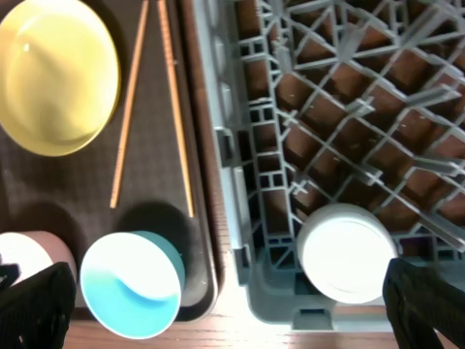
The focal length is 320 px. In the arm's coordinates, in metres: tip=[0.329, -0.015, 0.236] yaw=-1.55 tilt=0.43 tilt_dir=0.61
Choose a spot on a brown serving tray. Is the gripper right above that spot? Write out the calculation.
Brown serving tray: at (52, 190)
Spot straight below the gripper: (280, 190)
Gap right in the image: about -0.289 m
Gap up in the image: about -0.012 m
Image right, in the arm's axes = (cos(yaw), sin(yaw)) = (cos(-1.55), sin(-1.55)) = (0.021, -1.000)
Image up, in the arm's axes = (-sin(yaw), cos(yaw)) = (1.000, 0.021)
Move = gap right * image right + gap up * image up = -0.289 * (0.021, -1.000) + (-0.012) * (1.000, 0.021) = (-0.018, 0.289) m
New position = tip + move = (0.329, -0.015) + (-0.018, 0.289) = (0.311, 0.274) m
Distance to move = sqrt((-0.018)^2 + 0.289^2) = 0.290 m
Lined up (within 0.02 m)? 0.290 >= 0.02, so no
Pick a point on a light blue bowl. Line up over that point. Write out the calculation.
Light blue bowl: at (132, 272)
Spot straight below the gripper: (280, 190)
Gap right in the image: about -0.175 m
Gap up in the image: about -0.107 m
Image right, in the arm's axes = (cos(yaw), sin(yaw)) = (cos(-1.55), sin(-1.55)) = (0.021, -1.000)
Image up, in the arm's axes = (-sin(yaw), cos(yaw)) = (1.000, 0.021)
Move = gap right * image right + gap up * image up = -0.175 * (0.021, -1.000) + (-0.107) * (1.000, 0.021) = (-0.111, 0.173) m
New position = tip + move = (0.329, -0.015) + (-0.111, 0.173) = (0.218, 0.158) m
Distance to move = sqrt((-0.111)^2 + 0.173^2) = 0.206 m
Already lined up (within 0.02 m)? 0.206 >= 0.02, so no
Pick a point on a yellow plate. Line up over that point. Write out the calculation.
Yellow plate: at (52, 59)
Spot straight below the gripper: (280, 190)
Gap right in the image: about -0.275 m
Gap up in the image: about 0.150 m
Image right, in the arm's axes = (cos(yaw), sin(yaw)) = (cos(-1.55), sin(-1.55)) = (0.021, -1.000)
Image up, in the arm's axes = (-sin(yaw), cos(yaw)) = (1.000, 0.021)
Move = gap right * image right + gap up * image up = -0.275 * (0.021, -1.000) + 0.150 * (1.000, 0.021) = (0.144, 0.278) m
New position = tip + move = (0.329, -0.015) + (0.144, 0.278) = (0.473, 0.263) m
Distance to move = sqrt(0.144^2 + 0.278^2) = 0.313 m
Already lined up (within 0.02 m)? 0.313 >= 0.02, so no
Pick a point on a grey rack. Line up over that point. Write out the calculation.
Grey rack: at (463, 149)
Spot straight below the gripper: (280, 190)
Gap right in the image: about 0.164 m
Gap up in the image: about 0.042 m
Image right, in the arm's axes = (cos(yaw), sin(yaw)) = (cos(-1.55), sin(-1.55)) = (0.021, -1.000)
Image up, in the arm's axes = (-sin(yaw), cos(yaw)) = (1.000, 0.021)
Move = gap right * image right + gap up * image up = 0.164 * (0.021, -1.000) + 0.042 * (1.000, 0.021) = (0.045, -0.163) m
New position = tip + move = (0.329, -0.015) + (0.045, -0.163) = (0.374, -0.178) m
Distance to move = sqrt(0.045^2 + (-0.163)^2) = 0.169 m
Already lined up (within 0.02 m)? 0.169 >= 0.02, so no
